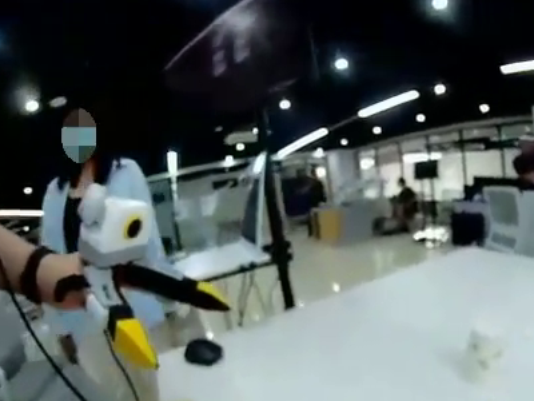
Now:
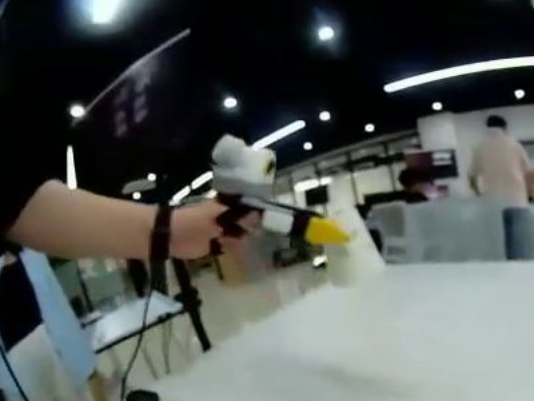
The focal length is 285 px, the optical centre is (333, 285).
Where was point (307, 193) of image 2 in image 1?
[416, 165]
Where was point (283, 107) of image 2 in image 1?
[397, 74]
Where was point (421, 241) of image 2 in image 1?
[528, 233]
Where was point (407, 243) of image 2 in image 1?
[514, 233]
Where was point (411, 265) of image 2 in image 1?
[516, 257]
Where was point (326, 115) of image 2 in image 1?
[441, 89]
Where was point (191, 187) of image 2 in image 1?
[296, 146]
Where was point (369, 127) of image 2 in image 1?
[483, 107]
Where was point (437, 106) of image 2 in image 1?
out of view
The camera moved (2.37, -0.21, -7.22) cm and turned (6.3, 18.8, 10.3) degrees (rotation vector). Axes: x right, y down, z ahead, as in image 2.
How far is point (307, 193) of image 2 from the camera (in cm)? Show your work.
Same point in image 1: (416, 165)
Lens distortion: too large to triangulate
Estimated depth ≈ 497.3 cm
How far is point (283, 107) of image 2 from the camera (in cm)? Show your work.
Same point in image 1: (397, 74)
Lens distortion: too large to triangulate
Estimated depth ≈ 377.5 cm
